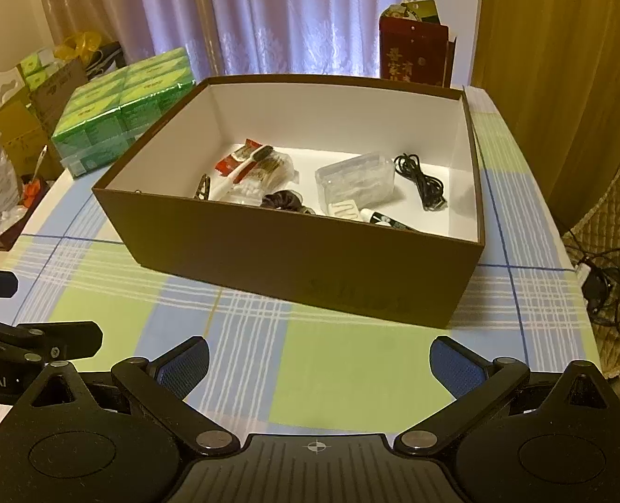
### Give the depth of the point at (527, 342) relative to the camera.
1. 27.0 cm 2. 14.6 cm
1.

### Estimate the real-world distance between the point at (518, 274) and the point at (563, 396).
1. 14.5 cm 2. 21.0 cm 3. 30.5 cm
3.

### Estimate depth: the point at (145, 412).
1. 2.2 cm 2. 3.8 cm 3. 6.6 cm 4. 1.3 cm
3.

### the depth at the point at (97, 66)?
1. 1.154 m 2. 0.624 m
1.

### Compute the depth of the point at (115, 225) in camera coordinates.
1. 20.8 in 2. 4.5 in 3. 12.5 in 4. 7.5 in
3.

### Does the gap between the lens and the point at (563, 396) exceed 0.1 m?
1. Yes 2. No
2.

